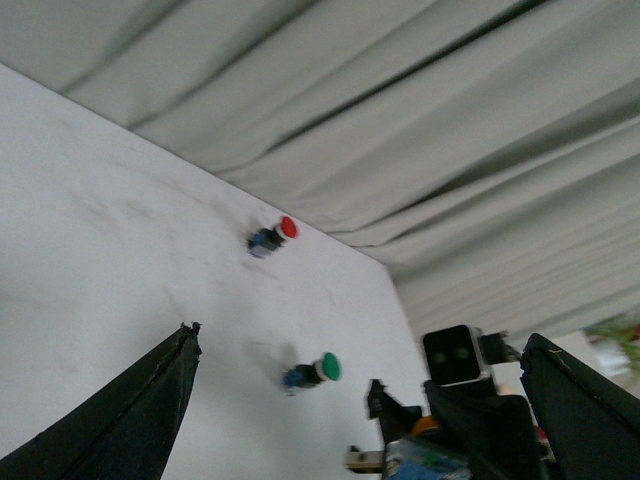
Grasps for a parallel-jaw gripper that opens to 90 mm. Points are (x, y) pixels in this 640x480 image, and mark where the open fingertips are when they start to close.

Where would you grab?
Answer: [[306, 352], [321, 394]]

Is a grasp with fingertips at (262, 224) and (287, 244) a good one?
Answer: Yes

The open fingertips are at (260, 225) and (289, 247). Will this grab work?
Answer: Yes

